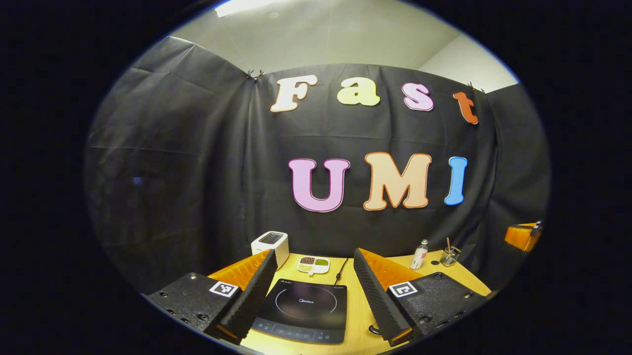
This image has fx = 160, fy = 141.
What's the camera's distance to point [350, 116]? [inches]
Roughly 28.1 inches.
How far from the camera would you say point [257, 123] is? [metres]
Roughly 0.837 metres.
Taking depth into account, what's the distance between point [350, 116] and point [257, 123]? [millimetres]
Roughly 539 millimetres.
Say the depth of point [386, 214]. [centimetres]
Roughly 69.7 centimetres.
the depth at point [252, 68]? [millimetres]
Roughly 872 millimetres.
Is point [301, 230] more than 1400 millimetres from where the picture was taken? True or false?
False.
